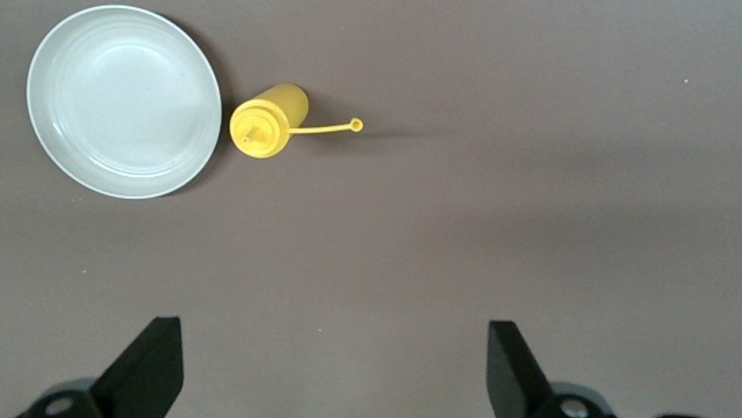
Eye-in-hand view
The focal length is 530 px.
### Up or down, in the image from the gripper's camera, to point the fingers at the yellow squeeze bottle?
Up

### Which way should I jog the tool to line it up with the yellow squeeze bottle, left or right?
Left

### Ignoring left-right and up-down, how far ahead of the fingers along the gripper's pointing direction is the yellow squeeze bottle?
24.7 cm

